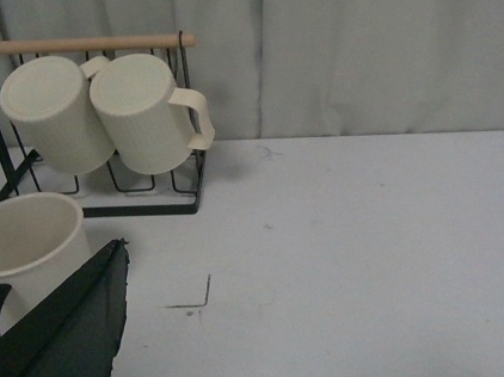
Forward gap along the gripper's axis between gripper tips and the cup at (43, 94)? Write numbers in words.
Two hundred ninety-seven millimetres

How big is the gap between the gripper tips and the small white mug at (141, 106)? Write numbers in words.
Three hundred twenty-eight millimetres

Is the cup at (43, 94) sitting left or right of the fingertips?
Left

